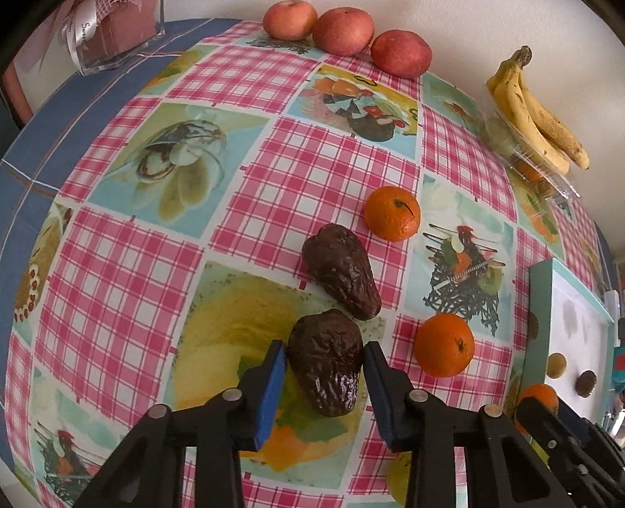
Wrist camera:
The scene depth at the wrinkled dark avocado seen at <325, 363> is 105 mm.
The range from the camera to pixel <183, 262> is 138 mm.
A straight line from pixel <202, 257> to the wrinkled dark avocado seen at <325, 363> would be 92 mm long.
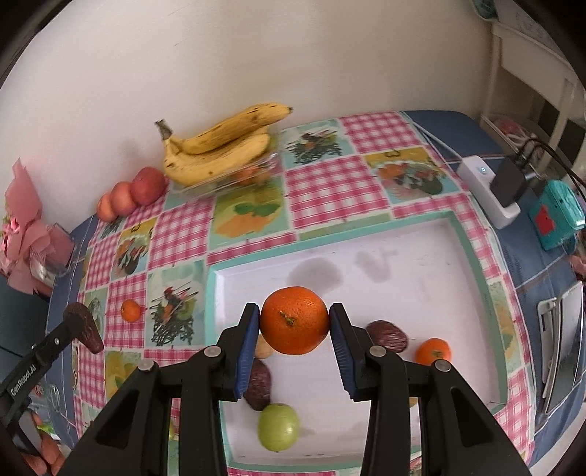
The scene depth at the green fruit seen at <279, 426> is 151 mm.
The range from the camera to the white tray seen at <420, 264> is 221 mm.
A straight line from the green fruit seen at <279, 426> to pixel <199, 160> would be 359 mm long.
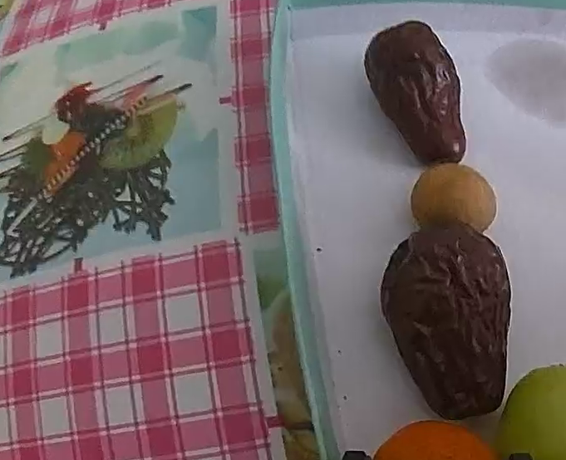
The scene depth at pixel <128, 241> is 181 mm.
The range from the camera to pixel <152, 233> is 181 mm.
A straight line from pixel <128, 241> to pixel <152, 233> would be 10 mm long.
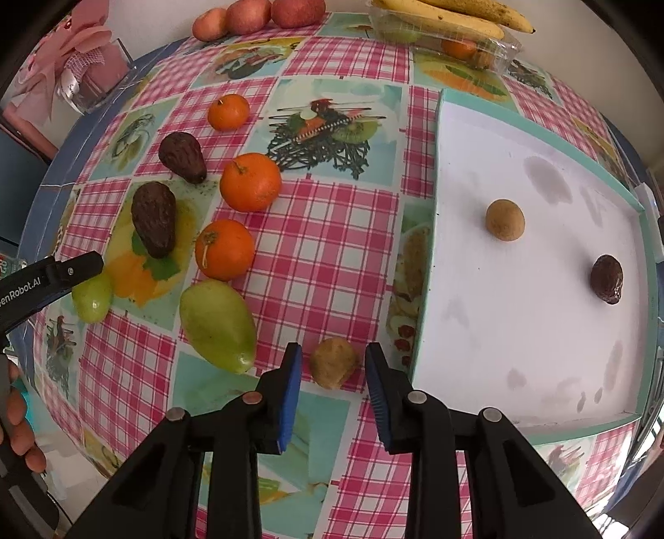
The scene depth at the round brown fruit seen at <504, 219> is 123 mm.
The range from the camera to the long green pear-shaped fruit seen at <218, 326> is 113 mm.
A straight line from the white tray seen at <526, 311> to the long green pear-shaped fruit seen at <218, 326> would be 183 mm long.
